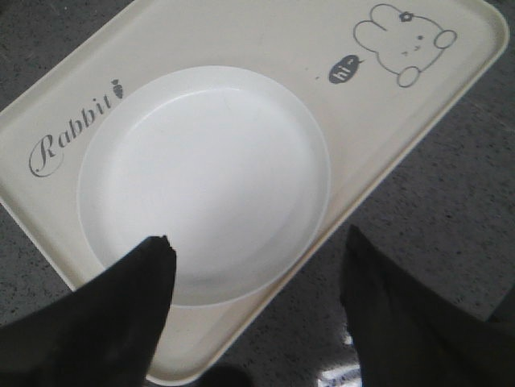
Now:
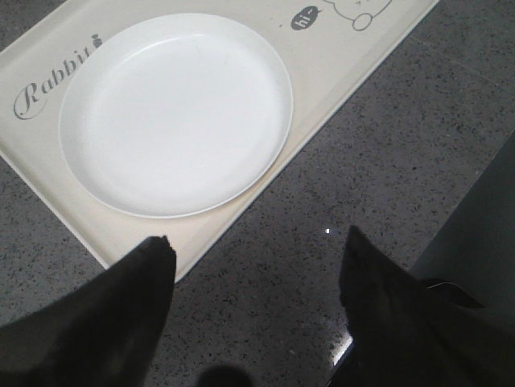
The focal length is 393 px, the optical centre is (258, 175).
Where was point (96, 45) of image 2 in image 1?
[116, 93]
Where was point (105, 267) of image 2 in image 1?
hidden
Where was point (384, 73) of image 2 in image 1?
[428, 139]
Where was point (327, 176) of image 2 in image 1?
hidden
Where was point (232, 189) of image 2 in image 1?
[264, 272]
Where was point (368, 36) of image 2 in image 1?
[412, 94]
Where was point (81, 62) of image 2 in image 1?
[101, 113]
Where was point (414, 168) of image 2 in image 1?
[458, 252]
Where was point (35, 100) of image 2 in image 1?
[51, 155]
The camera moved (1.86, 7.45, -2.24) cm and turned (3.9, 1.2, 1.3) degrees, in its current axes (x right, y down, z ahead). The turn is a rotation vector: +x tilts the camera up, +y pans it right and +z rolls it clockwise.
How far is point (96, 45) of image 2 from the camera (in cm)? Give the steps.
In image 1: (116, 93)
Lens distortion: small
Without the rotation = (116, 93) rotated by (-3.9, -1.2, -1.3) degrees = (107, 123)
Shift in y = 123 - 45 = 78 px
Pixels from centre = 123 - 175 = -52 px
Depth = (focal length · move down - pixels from centre · move ahead) / shift = (393 · 7.45 - (-52) · (-2.24)) / 78 = (2927.85 - 116.48) / 78 = 2811.37 / 78 = 36.0 cm
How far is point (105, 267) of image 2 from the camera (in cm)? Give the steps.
In image 1: hidden, so can't triangulate
Estimated depth ≈ 27.2 cm
